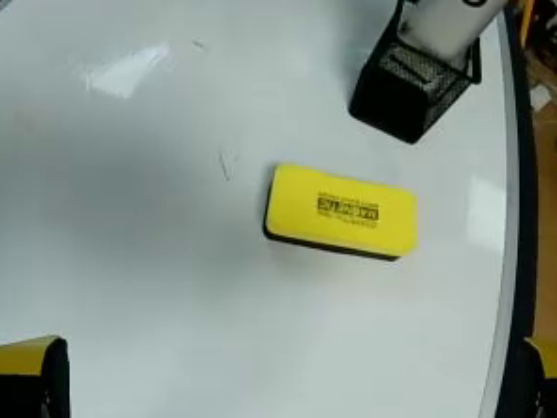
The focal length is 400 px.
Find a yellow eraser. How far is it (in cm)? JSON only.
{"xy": [322, 211], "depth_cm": 27.3}
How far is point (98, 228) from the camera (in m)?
0.248
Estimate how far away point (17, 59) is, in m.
0.292
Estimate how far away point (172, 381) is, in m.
0.215
